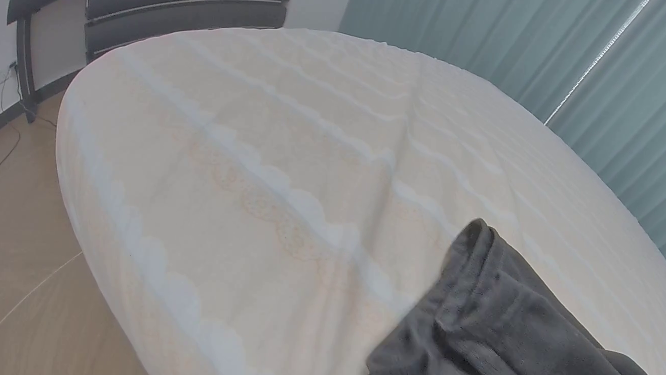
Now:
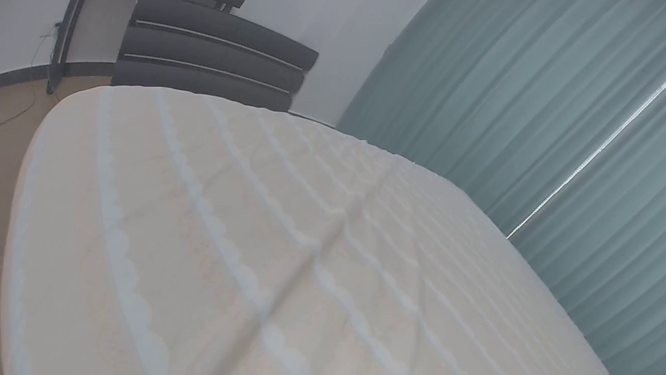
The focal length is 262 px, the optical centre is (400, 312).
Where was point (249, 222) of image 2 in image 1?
[332, 108]
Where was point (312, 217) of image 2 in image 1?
[382, 103]
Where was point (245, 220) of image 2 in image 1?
[329, 107]
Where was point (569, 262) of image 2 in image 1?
[611, 147]
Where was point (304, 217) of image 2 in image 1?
[375, 104]
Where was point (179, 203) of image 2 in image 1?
[261, 100]
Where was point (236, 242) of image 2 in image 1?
[332, 122]
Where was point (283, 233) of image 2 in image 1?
[367, 115]
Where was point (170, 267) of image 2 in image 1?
[284, 143]
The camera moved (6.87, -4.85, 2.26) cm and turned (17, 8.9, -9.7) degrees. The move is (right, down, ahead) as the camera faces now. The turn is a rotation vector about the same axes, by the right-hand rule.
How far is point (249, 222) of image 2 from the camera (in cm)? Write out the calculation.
Same point in image 1: (332, 108)
Lens distortion: too large to triangulate
Depth ~ 21.1 cm
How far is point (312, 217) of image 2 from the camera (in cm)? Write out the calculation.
Same point in image 1: (382, 103)
Lens distortion: too large to triangulate
Depth ~ 27.6 cm
